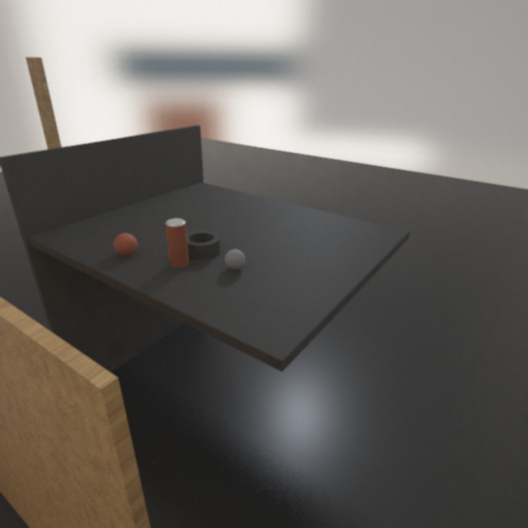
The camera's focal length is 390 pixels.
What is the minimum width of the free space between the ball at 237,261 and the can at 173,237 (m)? approx. 0.11 meters
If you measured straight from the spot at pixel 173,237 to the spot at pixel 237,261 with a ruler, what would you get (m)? approx. 0.18 meters
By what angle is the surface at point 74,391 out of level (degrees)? approx. 90°
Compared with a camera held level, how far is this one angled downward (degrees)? approx. 28°
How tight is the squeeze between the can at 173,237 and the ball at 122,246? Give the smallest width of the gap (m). approx. 0.12 meters
